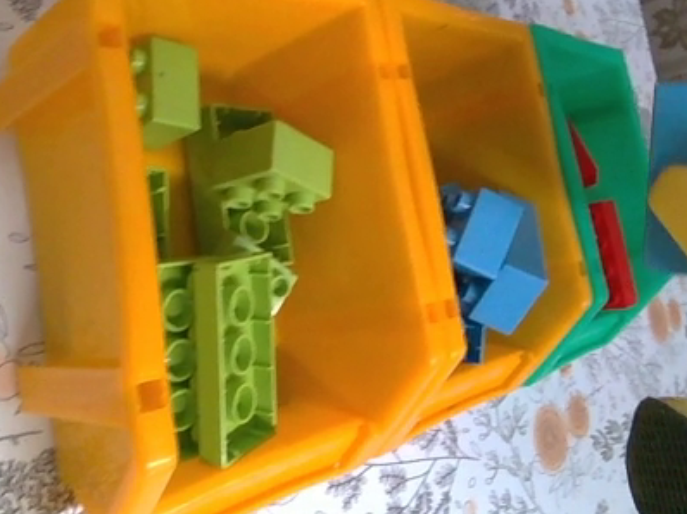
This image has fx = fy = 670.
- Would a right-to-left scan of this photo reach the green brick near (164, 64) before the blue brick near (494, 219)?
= no
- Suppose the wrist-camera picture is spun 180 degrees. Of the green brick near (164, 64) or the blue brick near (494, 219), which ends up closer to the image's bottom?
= the green brick
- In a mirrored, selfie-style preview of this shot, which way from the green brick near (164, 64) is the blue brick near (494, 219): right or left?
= left
